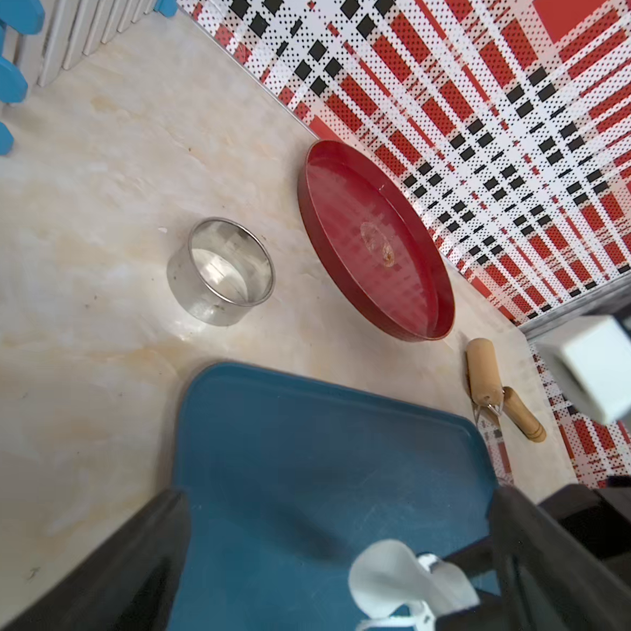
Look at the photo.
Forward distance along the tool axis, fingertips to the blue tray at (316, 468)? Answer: Roughly 12.2cm.
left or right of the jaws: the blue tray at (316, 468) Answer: For the blue tray at (316, 468), it's left.
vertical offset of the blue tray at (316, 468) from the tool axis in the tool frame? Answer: It's 13.1cm down in the gripper's frame.
